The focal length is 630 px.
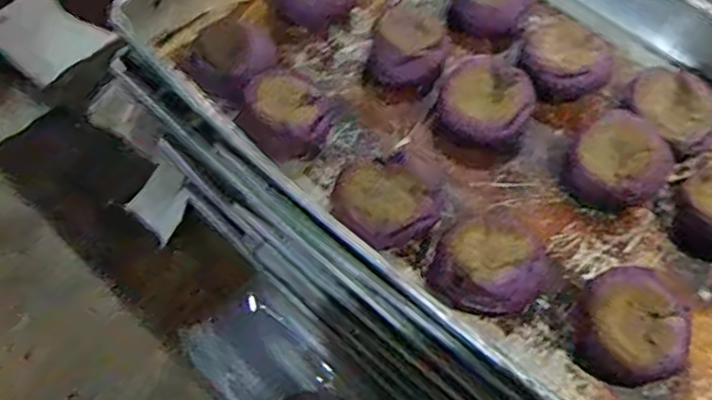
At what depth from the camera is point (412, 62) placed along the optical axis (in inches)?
23.49

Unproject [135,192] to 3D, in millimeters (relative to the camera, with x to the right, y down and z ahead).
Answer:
(-272, -10, 773)

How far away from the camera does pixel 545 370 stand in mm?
463

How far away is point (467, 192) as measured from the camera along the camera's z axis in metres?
0.54

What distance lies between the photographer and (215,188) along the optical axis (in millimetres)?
623

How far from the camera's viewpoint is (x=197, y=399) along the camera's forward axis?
553 millimetres

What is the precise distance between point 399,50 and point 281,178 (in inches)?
6.86

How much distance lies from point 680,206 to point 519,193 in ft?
0.45

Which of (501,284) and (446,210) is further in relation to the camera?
(446,210)

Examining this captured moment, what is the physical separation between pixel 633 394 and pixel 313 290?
0.942 ft

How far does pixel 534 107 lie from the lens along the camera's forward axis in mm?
568

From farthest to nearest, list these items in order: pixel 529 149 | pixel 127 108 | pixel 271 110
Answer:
pixel 127 108
pixel 529 149
pixel 271 110

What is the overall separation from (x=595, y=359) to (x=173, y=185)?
52.4 centimetres

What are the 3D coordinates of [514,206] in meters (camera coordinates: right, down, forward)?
(0.135, 0.005, 0.537)

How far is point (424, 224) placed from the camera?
1.640 feet

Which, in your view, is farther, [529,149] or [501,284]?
[529,149]

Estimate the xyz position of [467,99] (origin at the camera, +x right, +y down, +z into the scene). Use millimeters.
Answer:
(96, -86, 540)

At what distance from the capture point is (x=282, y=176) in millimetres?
529

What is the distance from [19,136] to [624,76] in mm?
765

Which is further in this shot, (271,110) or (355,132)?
(355,132)

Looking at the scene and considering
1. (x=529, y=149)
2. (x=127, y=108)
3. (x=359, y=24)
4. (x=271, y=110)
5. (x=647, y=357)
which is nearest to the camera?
(x=647, y=357)

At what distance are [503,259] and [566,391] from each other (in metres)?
0.10

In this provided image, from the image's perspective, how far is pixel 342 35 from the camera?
2.082 ft
